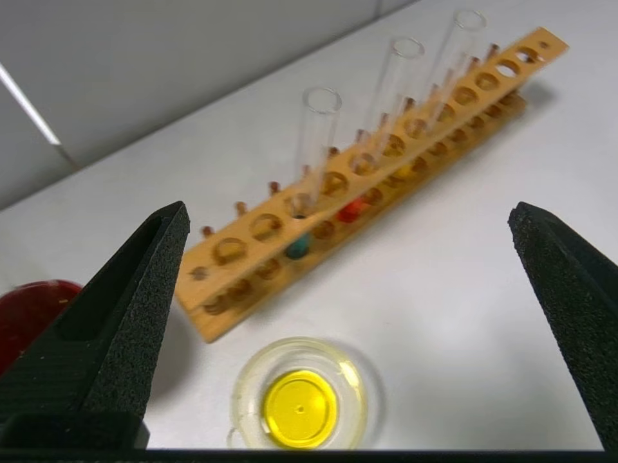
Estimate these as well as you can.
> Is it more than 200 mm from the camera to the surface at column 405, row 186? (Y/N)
Y
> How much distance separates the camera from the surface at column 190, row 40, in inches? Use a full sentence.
The surface at column 190, row 40 has a depth from the camera of 15.7 in.
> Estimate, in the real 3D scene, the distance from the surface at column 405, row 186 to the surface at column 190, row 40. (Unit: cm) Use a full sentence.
From the surface at column 405, row 186 to the surface at column 190, row 40 it is 25.1 cm.
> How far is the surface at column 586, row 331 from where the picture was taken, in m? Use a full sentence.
From where the picture was taken, the surface at column 586, row 331 is about 0.086 m away.
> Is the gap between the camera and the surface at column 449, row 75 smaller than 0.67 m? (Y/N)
Y
